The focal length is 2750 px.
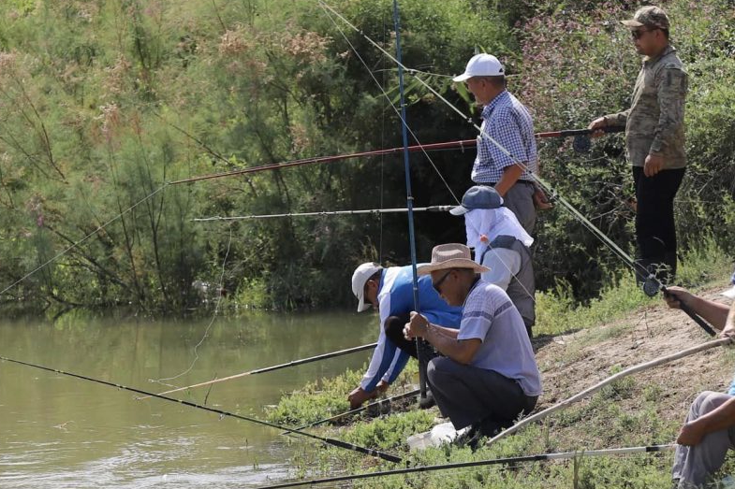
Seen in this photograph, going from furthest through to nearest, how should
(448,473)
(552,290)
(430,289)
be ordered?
1. (552,290)
2. (430,289)
3. (448,473)

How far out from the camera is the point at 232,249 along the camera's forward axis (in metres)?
33.7

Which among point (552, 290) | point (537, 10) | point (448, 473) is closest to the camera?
point (448, 473)

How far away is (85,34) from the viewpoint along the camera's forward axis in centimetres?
3585

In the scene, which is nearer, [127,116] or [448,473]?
[448,473]

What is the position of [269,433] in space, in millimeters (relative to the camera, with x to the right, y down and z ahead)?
(-663, 1275, 18551)

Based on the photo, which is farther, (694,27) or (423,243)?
(423,243)

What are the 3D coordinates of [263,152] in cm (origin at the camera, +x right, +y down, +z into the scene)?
(-123, -108, 3246)

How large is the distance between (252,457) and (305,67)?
15.7 metres

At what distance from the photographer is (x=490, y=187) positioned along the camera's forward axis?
57.3 ft

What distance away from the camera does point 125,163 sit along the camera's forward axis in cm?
3189

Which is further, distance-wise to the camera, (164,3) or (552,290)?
(164,3)

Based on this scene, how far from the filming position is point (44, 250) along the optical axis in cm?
3324

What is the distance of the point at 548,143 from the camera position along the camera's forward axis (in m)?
26.0

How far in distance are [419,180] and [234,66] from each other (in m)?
3.08

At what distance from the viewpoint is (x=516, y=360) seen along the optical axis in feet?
46.9

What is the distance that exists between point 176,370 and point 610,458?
451 inches

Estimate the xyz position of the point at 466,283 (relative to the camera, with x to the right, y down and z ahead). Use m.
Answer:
(0.51, 0.20, 14.20)

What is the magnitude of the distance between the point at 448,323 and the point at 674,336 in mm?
1878

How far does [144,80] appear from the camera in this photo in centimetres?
3543

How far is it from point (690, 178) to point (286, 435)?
6569mm

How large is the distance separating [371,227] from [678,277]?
1216 centimetres

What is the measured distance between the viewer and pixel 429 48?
32164 millimetres
